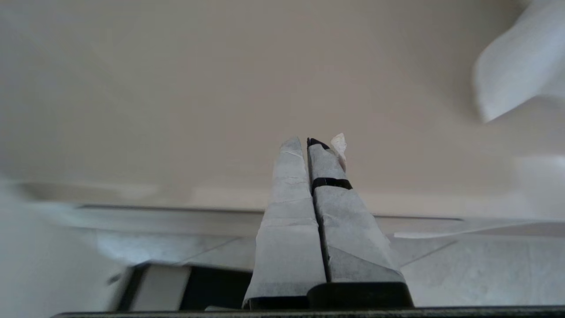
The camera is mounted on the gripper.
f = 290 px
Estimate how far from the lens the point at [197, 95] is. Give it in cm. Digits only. 31.2
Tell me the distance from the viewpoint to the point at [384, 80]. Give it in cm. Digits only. 30.9
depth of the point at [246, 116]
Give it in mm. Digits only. 304
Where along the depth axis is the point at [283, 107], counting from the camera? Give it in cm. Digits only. 30.2
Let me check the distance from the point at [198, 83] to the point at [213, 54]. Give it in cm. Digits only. 3.6
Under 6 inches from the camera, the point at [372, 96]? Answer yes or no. no
